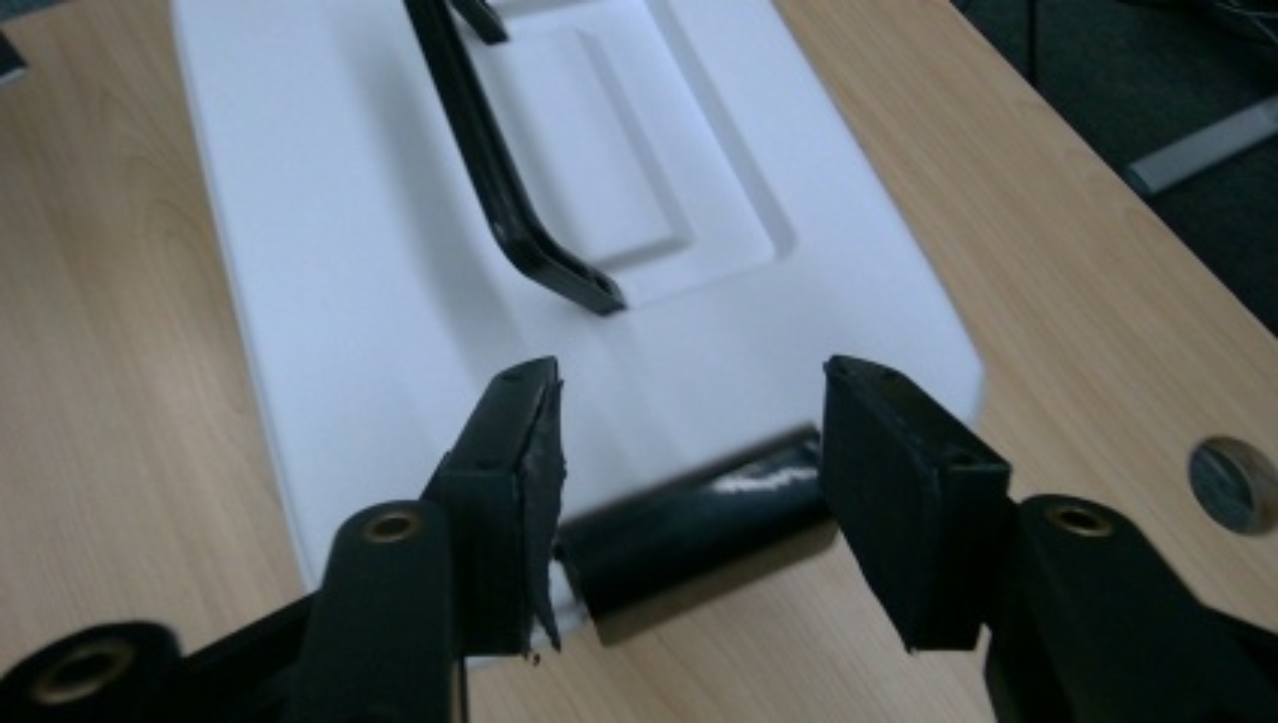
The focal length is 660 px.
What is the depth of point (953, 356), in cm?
16.8
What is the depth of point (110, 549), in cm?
27.0
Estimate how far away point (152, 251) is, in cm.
31.8
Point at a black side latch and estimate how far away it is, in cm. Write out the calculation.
Location: (685, 534)
Edge pixels: (681, 477), (718, 566)
Size in pixels = √((718 - 681)² + (566 - 477)²) = 96 px
Physical size ≈ 2.2 cm
Distance = focal length × physical size / size in pixels = 660 × 2.2 / 96 = 15.1 cm
